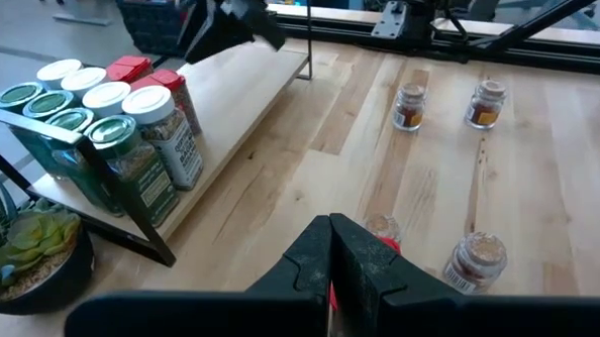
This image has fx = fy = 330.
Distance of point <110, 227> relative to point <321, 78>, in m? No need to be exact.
0.42 meters
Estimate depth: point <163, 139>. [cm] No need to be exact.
31 centimeters
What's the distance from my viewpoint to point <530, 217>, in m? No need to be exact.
0.37 meters
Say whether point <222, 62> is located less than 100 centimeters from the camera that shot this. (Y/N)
Y
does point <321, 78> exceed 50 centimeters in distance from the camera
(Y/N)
Y
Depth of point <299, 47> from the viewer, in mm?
693 millimeters
